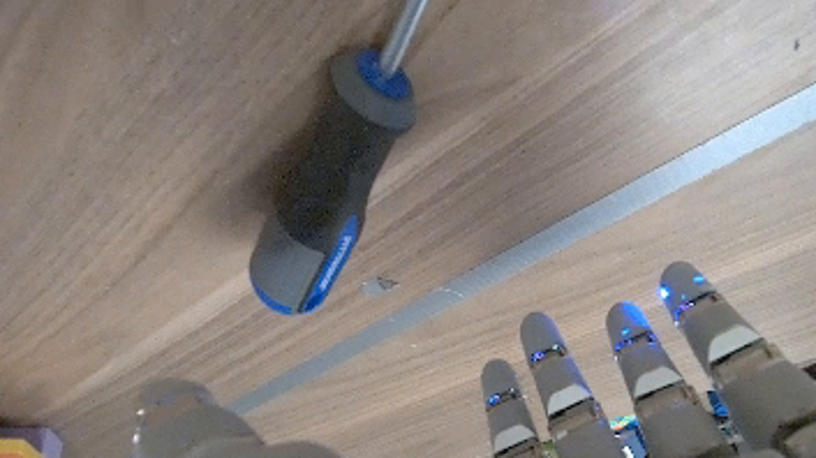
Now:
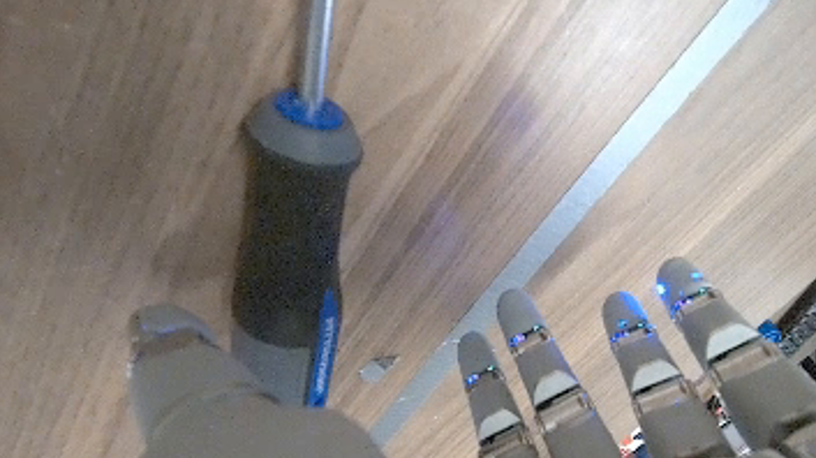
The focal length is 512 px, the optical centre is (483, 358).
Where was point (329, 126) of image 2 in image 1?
[393, 95]
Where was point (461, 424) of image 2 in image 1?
[435, 360]
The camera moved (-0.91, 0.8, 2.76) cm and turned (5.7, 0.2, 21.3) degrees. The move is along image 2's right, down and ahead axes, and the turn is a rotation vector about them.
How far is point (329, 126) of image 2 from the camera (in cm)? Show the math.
Same point in image 1: (393, 95)
Lens distortion: small, but non-square pixels can throw off triangulation
Depth ≈ 11.1 cm
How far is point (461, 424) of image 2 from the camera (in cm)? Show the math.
Same point in image 1: (435, 360)
Lens distortion: small
With the camera's turn undone = (435, 360) rotated by (-5.7, -0.2, -21.3) degrees = (446, 428)
Shift in x = 446 - 461 = -15 px
Pixels from centre = 446 - 483 = -37 px
Depth = (focal length · move right - pixels from centre · move ahead) / shift = (512 · (-0.91) - (-37) · 2.76) / (-15) = (-465.92 - (-102.12)) / (-15) = -363.8 / (-15) = 24.3 cm
